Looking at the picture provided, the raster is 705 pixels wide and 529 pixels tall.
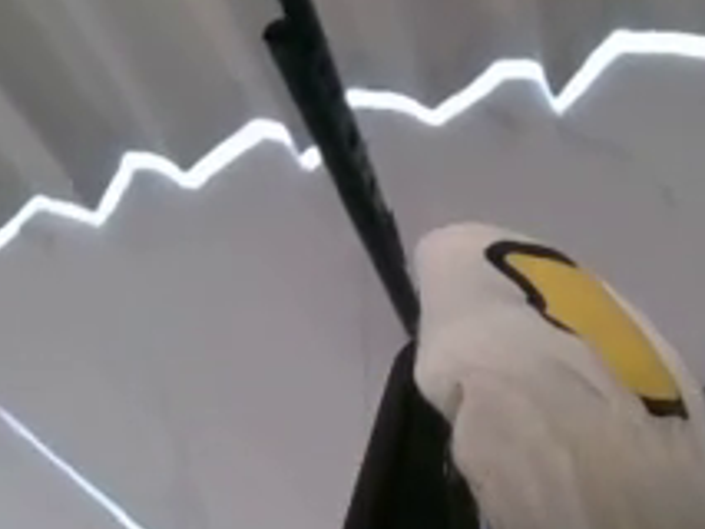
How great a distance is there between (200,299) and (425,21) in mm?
533

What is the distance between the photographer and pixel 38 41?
163.0 cm

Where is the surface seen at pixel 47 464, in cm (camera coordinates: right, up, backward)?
(-42.1, -28.2, -148.0)

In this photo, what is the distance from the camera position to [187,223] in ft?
5.487

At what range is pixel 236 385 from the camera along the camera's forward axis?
1478mm

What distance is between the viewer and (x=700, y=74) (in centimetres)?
156.8

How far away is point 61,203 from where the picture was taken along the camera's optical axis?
1.772 metres

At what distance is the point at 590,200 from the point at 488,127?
20.8cm

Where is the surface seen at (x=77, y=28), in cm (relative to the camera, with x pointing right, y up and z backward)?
(-39.9, 33.8, -162.5)

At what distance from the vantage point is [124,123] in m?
1.763

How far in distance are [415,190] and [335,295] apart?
0.202 metres

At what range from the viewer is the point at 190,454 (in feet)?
4.695

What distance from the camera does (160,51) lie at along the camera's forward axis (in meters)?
1.665

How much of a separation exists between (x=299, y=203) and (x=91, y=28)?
394mm

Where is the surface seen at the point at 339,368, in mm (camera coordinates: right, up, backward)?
(-18, -146, -1450)

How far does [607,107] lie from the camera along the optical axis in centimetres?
158.1
